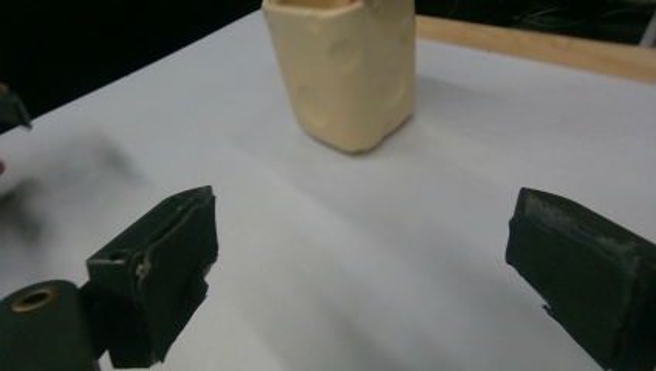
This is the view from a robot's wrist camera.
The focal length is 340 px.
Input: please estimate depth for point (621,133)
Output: 227 millimeters
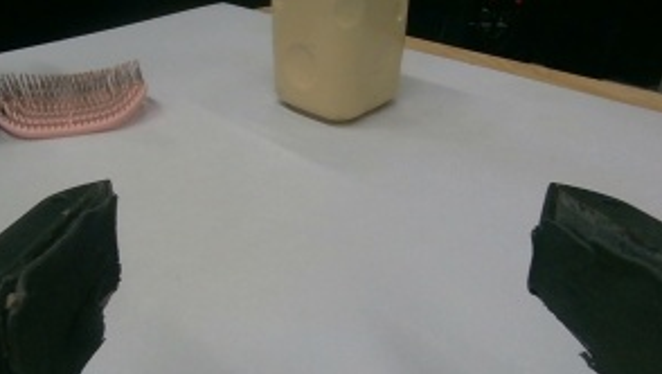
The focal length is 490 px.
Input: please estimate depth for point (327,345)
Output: 202 millimeters
